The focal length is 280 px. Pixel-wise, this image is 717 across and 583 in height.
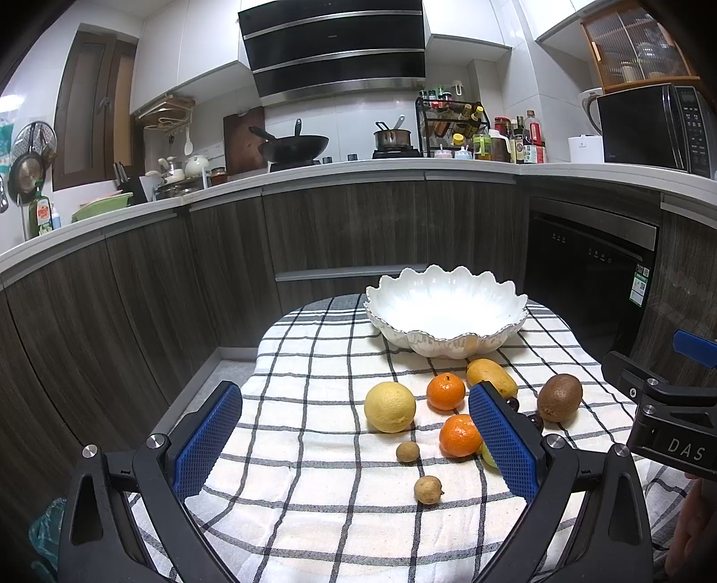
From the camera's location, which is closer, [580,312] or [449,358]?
[449,358]

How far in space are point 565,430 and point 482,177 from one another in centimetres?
86.2

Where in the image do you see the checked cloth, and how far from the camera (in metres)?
(314, 516), 0.186 metres

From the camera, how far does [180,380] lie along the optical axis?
90.6cm

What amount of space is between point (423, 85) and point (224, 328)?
1.560 m

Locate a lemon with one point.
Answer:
(390, 406)

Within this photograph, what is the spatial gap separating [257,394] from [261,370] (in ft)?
0.184

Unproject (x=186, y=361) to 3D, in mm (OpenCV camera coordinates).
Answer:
(-689, 227, 955)

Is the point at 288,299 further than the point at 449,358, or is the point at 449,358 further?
the point at 288,299

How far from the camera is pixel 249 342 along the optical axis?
46.08 inches

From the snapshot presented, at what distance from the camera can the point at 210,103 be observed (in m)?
1.152

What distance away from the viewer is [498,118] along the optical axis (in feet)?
3.202

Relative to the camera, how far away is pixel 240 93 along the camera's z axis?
1.135 meters

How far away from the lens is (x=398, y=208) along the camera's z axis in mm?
896

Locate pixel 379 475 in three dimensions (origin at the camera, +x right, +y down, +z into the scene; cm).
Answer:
(2.3, 16.0, 22.5)

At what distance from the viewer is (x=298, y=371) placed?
1.285ft

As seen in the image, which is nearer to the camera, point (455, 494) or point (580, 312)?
point (455, 494)

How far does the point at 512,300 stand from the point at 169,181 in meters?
1.704

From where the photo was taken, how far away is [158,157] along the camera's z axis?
1201 mm
